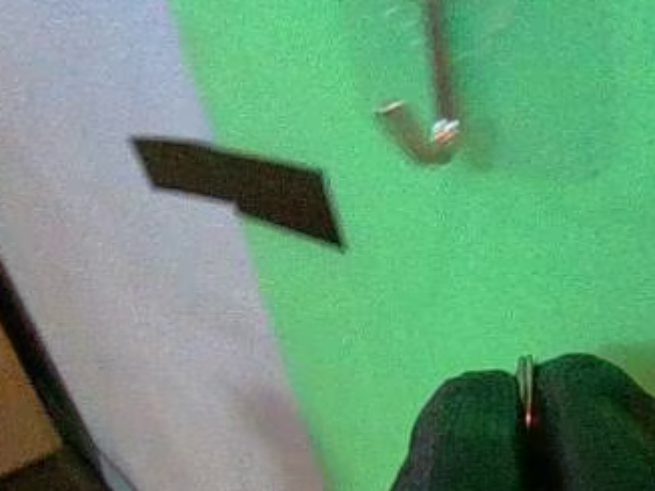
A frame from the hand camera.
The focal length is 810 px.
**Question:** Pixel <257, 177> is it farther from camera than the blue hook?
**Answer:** I don't see a blue hook.

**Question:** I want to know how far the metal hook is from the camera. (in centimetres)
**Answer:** 12.0 cm.

